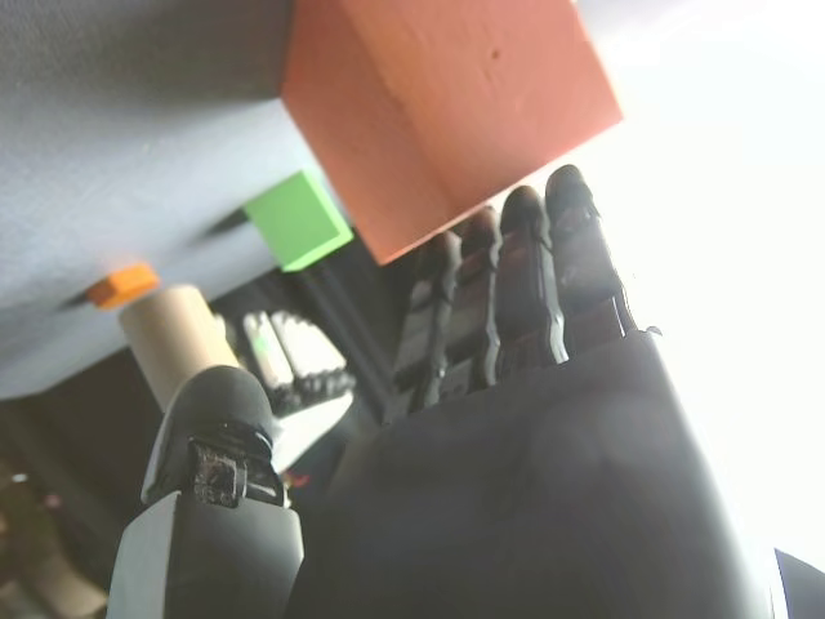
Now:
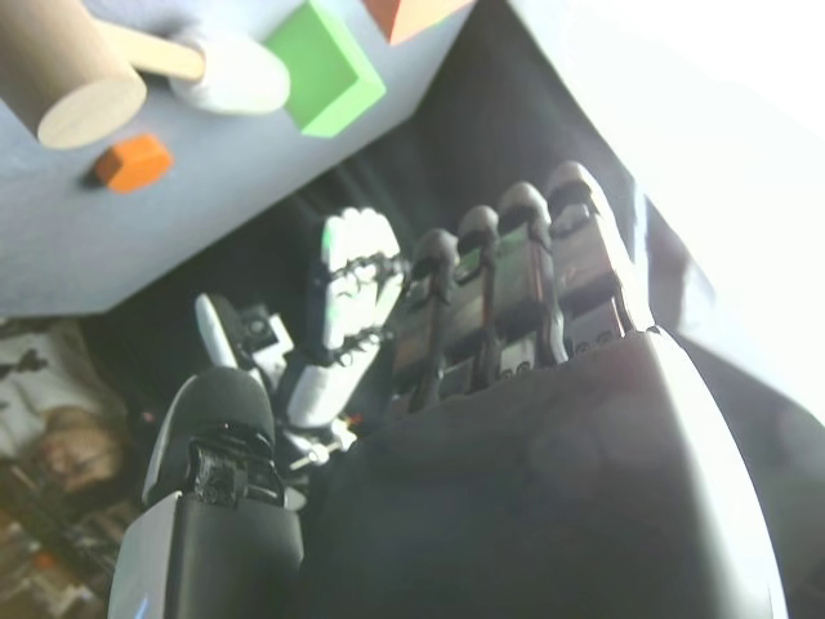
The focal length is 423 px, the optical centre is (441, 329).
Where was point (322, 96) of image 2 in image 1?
[305, 244]
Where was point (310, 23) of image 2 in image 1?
[300, 189]
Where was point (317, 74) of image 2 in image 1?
[303, 227]
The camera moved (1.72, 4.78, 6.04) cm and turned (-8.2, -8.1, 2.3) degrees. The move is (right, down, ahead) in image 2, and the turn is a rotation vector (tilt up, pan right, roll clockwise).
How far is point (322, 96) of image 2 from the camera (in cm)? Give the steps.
Match in image 1: (305, 244)
Lens distortion: small
Corrected for the turn = (305, 244) rotated by (8.2, 8.1, -2.3) degrees = (360, 187)
Parallax in y = 187 - 96 = 91 px
Pixels from centre = 187 - 329 = -142 px
Depth = (focal length * move down - pixels from centre * move ahead) / parallax = (423 * 4.78 - (-142) * 6.04) / 91 = (2021.94 - (-857.68)) / 91 = 2879.62 / 91 = 31.6 cm
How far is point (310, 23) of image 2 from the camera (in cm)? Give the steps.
Match in image 1: (300, 189)
Lens distortion: small
Corrected for the turn = (300, 189) rotated by (8.2, 8.1, -2.3) degrees = (351, 130)
Parallax in y = 130 - 23 = 107 px
Pixels from centre = 130 - 329 = -199 px
Depth = (focal length * move down - pixels from centre * move ahead) / parallax = (423 * 4.78 - (-199) * 6.04) / 107 = (2021.94 - (-1201.96)) / 107 = 3223.9 / 107 = 30.1 cm
